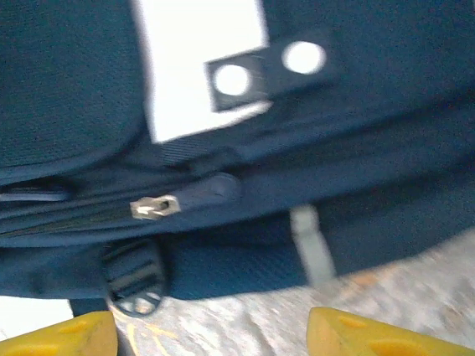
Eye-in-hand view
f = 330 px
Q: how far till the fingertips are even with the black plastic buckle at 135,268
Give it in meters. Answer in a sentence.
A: Along where the gripper points, the separation between its tips and the black plastic buckle at 135,268 is 0.06 m.
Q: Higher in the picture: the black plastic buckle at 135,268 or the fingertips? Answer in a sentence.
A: In the picture, the black plastic buckle at 135,268 appears higher than the fingertips.
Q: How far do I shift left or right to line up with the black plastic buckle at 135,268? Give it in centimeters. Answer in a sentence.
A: In the left-right direction, the black plastic buckle at 135,268 is displaced from the claw by 4 cm left.
